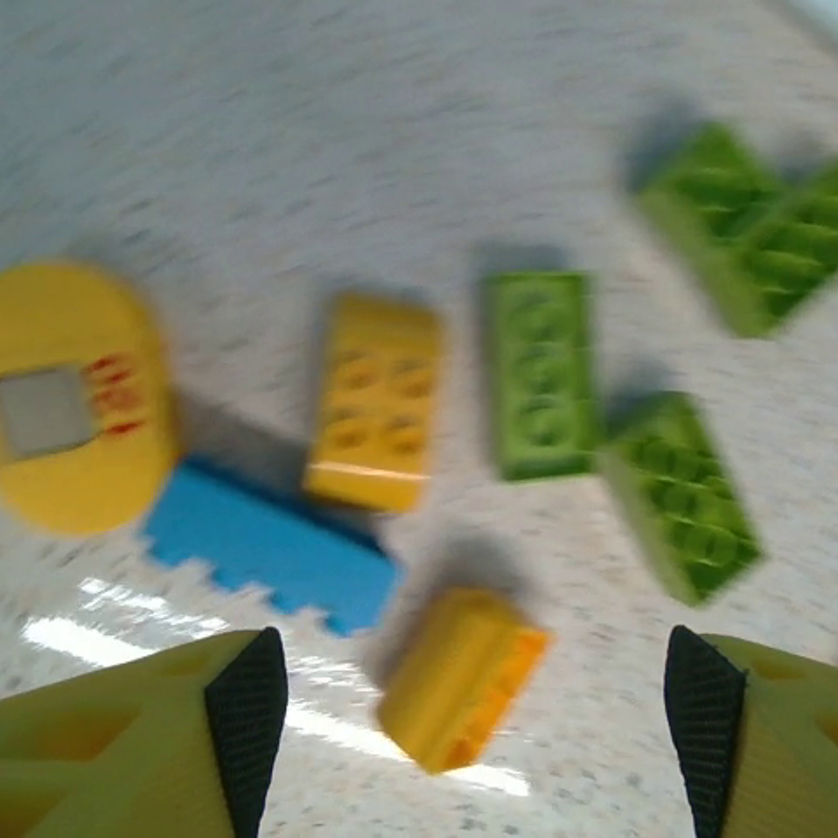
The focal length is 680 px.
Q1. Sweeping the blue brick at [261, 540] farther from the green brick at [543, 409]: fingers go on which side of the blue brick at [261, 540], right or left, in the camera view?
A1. right

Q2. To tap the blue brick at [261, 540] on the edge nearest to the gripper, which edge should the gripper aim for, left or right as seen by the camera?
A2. right

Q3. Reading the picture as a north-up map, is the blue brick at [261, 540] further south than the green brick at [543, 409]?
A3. yes

